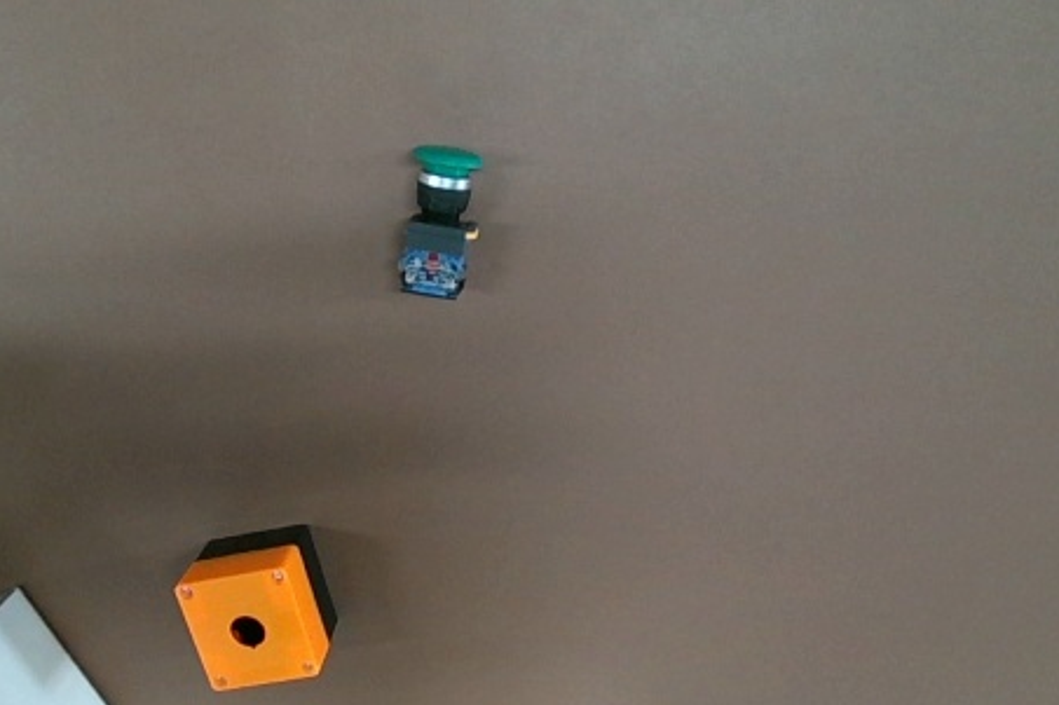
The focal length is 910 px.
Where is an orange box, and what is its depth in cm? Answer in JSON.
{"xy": [256, 600], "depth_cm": 54.9}
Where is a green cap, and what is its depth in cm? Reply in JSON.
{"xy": [439, 158], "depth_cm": 48.2}
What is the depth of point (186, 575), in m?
0.614
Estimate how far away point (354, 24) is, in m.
0.482
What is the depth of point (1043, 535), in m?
0.579
